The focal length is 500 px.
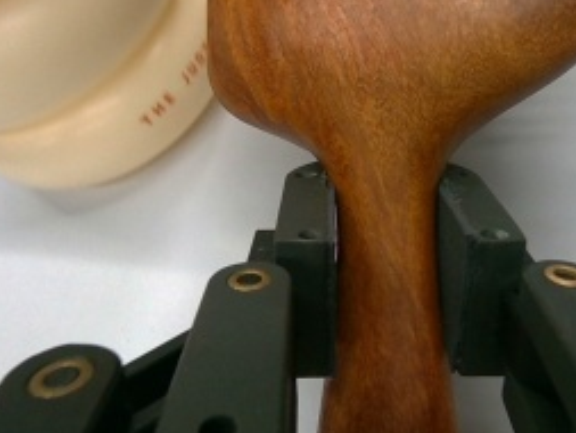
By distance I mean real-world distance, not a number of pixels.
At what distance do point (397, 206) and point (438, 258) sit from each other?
0.039 ft

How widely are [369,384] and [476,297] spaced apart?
21mm

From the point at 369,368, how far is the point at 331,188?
0.03m

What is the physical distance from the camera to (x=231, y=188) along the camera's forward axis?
157mm

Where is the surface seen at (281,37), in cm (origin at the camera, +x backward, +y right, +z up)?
(-8.8, -0.1, 3.2)

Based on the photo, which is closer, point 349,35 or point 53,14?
point 349,35

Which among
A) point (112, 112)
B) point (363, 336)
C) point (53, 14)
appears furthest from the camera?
point (112, 112)

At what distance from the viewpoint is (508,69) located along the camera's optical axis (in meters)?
0.08

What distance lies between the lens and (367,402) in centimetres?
7.5

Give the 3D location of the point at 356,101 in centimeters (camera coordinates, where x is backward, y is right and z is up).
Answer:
(-8.5, 1.2, 2.0)

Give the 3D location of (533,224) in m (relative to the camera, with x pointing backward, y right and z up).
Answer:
(-0.116, 0.061, -0.002)

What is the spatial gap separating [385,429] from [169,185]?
0.12 m

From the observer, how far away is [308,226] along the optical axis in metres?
0.08

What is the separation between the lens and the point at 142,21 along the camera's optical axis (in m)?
0.14

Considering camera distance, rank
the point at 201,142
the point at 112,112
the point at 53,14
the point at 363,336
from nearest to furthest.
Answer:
the point at 363,336 < the point at 53,14 < the point at 112,112 < the point at 201,142

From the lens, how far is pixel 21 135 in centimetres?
15.1

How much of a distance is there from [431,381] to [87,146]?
0.400 ft

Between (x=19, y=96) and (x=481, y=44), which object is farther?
(x=19, y=96)

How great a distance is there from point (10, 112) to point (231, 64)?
76mm

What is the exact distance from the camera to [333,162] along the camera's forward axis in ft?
0.29

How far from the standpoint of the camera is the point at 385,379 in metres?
0.07

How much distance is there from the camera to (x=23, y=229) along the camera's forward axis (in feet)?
0.61

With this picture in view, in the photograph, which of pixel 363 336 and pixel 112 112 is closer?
pixel 363 336
